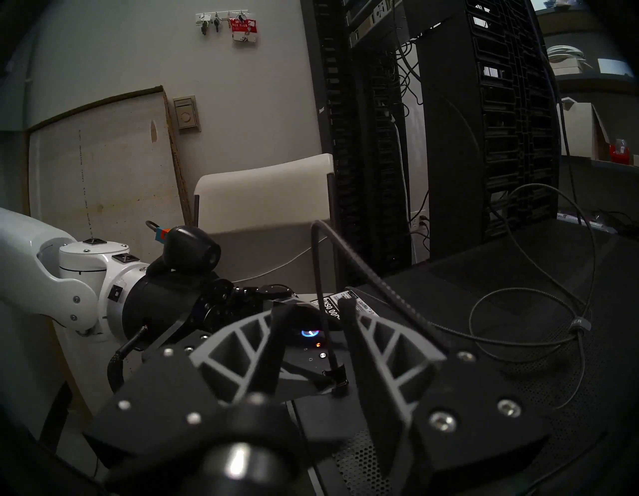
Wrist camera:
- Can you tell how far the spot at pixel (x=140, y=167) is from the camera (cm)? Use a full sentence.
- In this image, the depth of the spot at pixel (x=140, y=167) is roughly 77 cm.
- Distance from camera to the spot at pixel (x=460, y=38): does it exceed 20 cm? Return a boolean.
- True
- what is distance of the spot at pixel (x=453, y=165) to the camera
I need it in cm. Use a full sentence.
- The camera sees the spot at pixel (x=453, y=165) at a depth of 43 cm.
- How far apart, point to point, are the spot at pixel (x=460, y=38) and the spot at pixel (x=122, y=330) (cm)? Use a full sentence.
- The Euclidean distance from the spot at pixel (x=460, y=38) to the spot at pixel (x=122, y=330) measures 60 cm.
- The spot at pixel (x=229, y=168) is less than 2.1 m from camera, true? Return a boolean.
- True
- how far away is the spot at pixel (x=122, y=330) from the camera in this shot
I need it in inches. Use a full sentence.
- From the viewpoint of this photo, the spot at pixel (x=122, y=330) is 7 in away.
